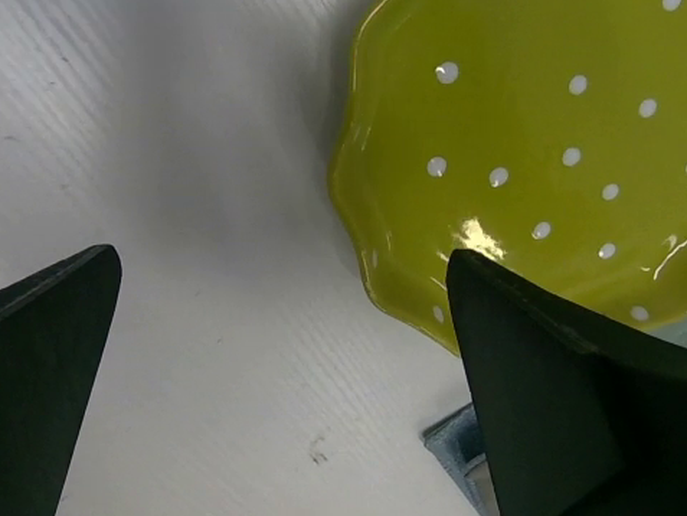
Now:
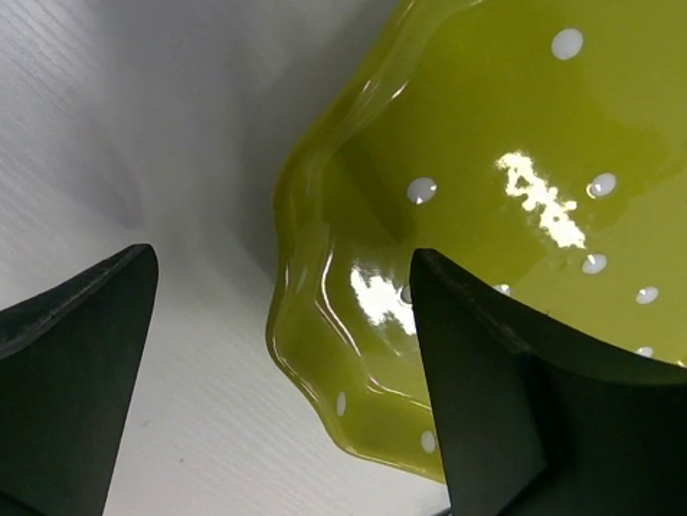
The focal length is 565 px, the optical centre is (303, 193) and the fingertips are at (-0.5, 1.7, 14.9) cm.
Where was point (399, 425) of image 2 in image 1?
[419, 295]
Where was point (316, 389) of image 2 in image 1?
[358, 235]
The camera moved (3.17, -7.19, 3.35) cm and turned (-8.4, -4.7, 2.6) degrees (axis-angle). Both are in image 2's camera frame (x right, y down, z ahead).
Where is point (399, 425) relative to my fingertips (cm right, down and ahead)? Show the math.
In image 1: (419, 295)
Lens distortion: small
Without the rotation = (419, 295) rotated by (8.4, 4.7, -2.6) degrees = (469, 206)
Disparity in y = 206 - 425 = -219 px
Pixels from centre = 206 - 193 = 13 px
Depth = (focal length * move down - pixels from centre * move ahead) / disparity = (565 * (-7.19) - 13 * 3.35) / (-219) = (-4062.35 - 43.55) / (-219) = -4105.9 / (-219) = 18.7 cm
Right of the camera = (x - centre x) * depth / focal length = (399 - 303) * 18.7 / 565 = 3.2 cm
Down from the camera = (y - centre y) * depth / focal length = (425 - 193) * 18.7 / 565 = 7.7 cm
From the fingertips = (right, down, depth) - fingertips = (3.2, 7.7, 18.7) - (-0.5, 1.7, 14.9) = (3.7, 6.0, 3.8) cm
Would closing now pinch that exact spot? no
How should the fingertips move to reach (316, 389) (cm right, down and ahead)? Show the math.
In image 1: (358, 235)
Lens distortion: small
Without the rotation = (358, 235) rotated by (8.4, 4.7, -2.6) degrees = (405, 148)
Disparity in y = 148 - 389 = -241 px
Pixels from centre = 148 - 193 = -45 px
Depth = (focal length * move down - pixels from centre * move ahead) / disparity = (565 * (-7.19) - (-45) * 3.35) / (-241) = (-4062.35 - (-150.75)) / (-241) = -3911.6 / (-241) = 16.2 cm
Right of the camera = (x - centre x) * depth / focal length = (316 - 303) * 16.2 / 565 = 0.4 cm
Down from the camera = (y - centre y) * depth / focal length = (389 - 193) * 16.2 / 565 = 5.6 cm
From the fingertips = (right, down, depth) - fingertips = (0.4, 5.6, 16.2) - (-0.5, 1.7, 14.9) = (0.9, 3.9, 1.3) cm
Would closing now pinch that exact spot? no
